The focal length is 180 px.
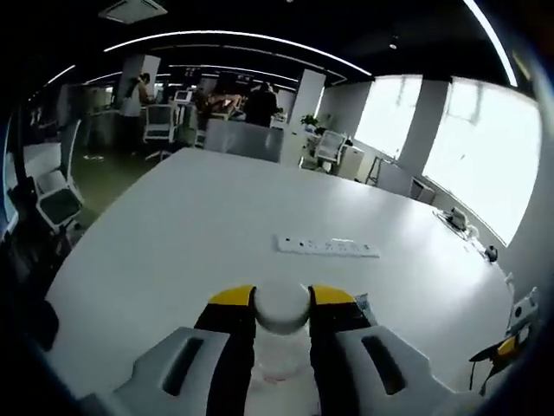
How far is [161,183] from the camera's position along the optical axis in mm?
476

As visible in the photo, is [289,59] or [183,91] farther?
[289,59]

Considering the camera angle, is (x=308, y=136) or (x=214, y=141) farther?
(x=308, y=136)

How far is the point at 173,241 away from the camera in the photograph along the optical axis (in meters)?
0.314

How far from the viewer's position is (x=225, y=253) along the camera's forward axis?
1.088 ft

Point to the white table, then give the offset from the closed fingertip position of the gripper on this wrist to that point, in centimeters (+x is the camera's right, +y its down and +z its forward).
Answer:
[173,234], offset (-22.3, 0.8, 20.5)

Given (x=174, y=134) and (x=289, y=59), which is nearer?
(x=174, y=134)

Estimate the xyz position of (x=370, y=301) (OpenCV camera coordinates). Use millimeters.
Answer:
(179, 192, 304)

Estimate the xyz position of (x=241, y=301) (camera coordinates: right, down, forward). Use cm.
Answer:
(-2.2, 5.1, 8.8)

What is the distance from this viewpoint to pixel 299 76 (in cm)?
459.2

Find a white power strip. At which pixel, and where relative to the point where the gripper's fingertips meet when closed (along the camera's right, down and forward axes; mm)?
(328, 247), offset (115, 50, 305)

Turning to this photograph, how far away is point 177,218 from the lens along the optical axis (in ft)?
1.218

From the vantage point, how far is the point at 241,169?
72.1 cm

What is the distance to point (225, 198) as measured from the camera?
49.9 centimetres

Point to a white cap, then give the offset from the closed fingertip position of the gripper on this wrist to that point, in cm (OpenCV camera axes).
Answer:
[280,309], offset (0.2, 0.4, -3.8)

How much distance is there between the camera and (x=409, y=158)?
7.873 feet

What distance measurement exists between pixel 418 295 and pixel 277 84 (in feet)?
20.702

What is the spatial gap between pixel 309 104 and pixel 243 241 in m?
5.506

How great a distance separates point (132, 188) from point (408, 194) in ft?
5.509

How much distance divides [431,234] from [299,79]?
5.568 meters
